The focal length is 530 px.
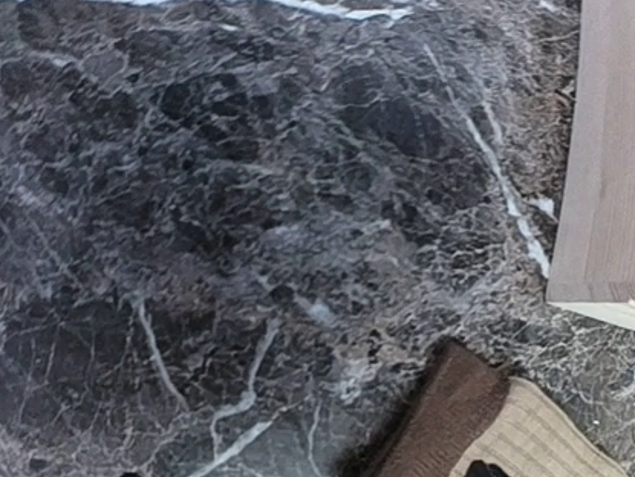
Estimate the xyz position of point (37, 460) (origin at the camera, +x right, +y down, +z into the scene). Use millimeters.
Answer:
(-93, 76, 149)

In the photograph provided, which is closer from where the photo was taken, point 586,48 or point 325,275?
point 325,275

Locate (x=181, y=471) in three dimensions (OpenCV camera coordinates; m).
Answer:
(-0.044, 0.078, 0.159)

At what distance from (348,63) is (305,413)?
0.12m

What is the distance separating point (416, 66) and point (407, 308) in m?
0.09

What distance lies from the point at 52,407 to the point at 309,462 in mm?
88

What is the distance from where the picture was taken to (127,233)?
16.3cm

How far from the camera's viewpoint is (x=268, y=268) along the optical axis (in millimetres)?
171

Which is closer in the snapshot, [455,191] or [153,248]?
[153,248]

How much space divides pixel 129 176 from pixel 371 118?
0.283 feet

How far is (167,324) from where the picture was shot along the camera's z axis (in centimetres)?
16.3

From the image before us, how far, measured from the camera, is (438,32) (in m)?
0.19

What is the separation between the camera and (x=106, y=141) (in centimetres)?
16.4

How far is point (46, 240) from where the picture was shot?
15.7 cm

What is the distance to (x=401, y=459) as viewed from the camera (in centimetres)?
16.8

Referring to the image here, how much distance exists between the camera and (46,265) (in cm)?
15.7

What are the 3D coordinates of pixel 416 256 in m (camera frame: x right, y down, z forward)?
(0.035, 0.006, 0.182)

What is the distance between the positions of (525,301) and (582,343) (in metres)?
0.03

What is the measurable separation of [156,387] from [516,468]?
0.444 ft

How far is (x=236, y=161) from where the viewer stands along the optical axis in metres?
0.17
